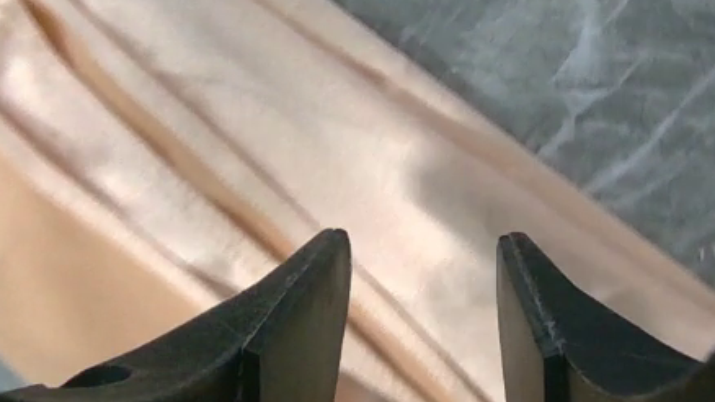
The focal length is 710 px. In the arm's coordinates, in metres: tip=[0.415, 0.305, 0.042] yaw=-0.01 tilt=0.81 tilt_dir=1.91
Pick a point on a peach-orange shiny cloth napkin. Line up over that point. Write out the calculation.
Peach-orange shiny cloth napkin: pixel (136, 115)
Where the gripper would land: (460, 223)
Offset right in the image ≈ -0.093 m
Offset up in the image ≈ 0.025 m
Image right, in the arm's axes = (cos(yaw), sin(yaw)) = (cos(-0.01), sin(-0.01)) = (1.000, -0.010)
Image up, in the arm's axes = (-sin(yaw), cos(yaw)) = (0.010, 1.000)
Move = offset right · image right + offset up · image up = -0.093 · (1.000, -0.010) + 0.025 · (0.010, 1.000) = (-0.093, 0.026) m
New position = tip + move = (0.415, 0.305) + (-0.093, 0.026) = (0.322, 0.331) m
Length of the move = √((-0.093)² + 0.026²) = 0.097 m
Lined up before moving (within 0.02 m)? 0.097 ≥ 0.02, so no
